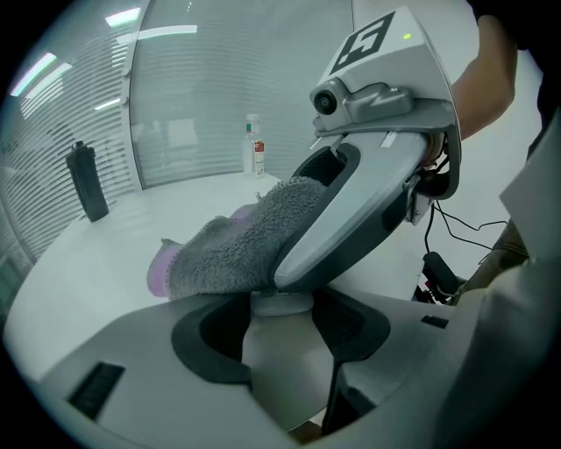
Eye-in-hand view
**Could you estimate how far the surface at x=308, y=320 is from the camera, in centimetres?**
9.2 centimetres

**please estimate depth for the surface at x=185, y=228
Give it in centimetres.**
17.8 centimetres

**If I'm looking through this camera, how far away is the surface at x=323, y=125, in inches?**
4.3 inches

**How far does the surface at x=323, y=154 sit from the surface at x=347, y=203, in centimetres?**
6.6 centimetres

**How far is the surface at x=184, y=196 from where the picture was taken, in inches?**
11.2 inches

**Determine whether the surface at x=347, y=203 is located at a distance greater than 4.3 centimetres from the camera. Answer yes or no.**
yes

